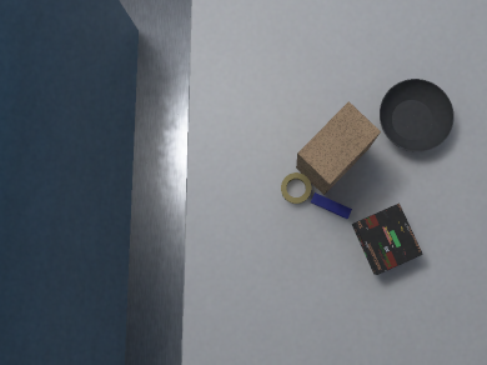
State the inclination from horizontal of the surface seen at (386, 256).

0°.

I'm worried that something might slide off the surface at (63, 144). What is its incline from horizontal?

90°.

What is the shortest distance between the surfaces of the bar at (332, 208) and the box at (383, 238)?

11 mm.

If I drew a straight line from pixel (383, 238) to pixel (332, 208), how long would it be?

96 mm.

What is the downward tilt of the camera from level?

83°.

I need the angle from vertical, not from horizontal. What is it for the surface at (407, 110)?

90°.

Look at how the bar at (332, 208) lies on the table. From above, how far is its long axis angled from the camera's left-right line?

25°.

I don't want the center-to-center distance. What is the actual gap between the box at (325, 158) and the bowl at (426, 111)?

30 mm.

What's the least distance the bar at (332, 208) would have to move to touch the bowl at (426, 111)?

126 mm.

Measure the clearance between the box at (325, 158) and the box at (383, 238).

66 mm.

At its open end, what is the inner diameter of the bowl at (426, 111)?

120 mm.

